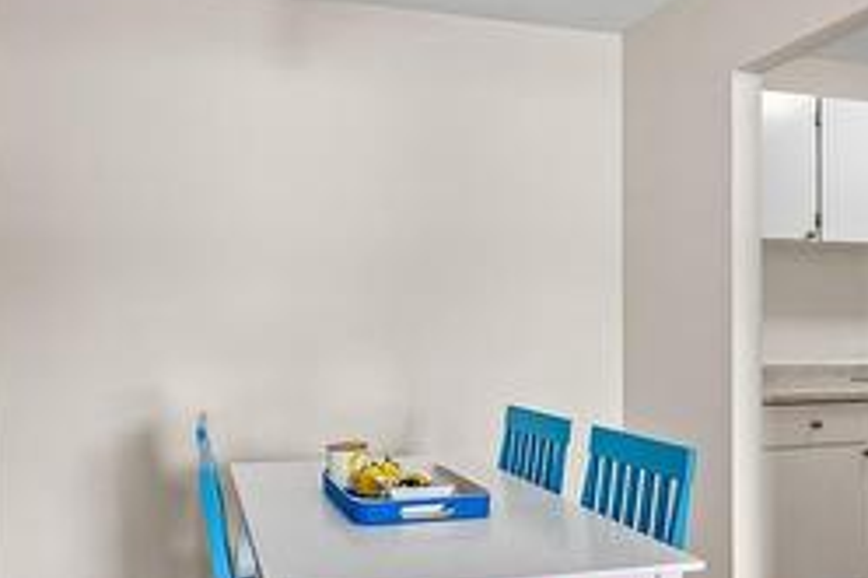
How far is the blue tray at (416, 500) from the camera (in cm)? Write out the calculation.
Edge pixels: (329, 502), (488, 490)
True size ≈ 34.7 cm
Size in the image = √((488 - 329)² + (502 - 490)²) = 159 px
Focal length ≈ 800 px
Depth = focal length × true size / size in the image = 800 × 34.7 / 159 = 174.6 cm
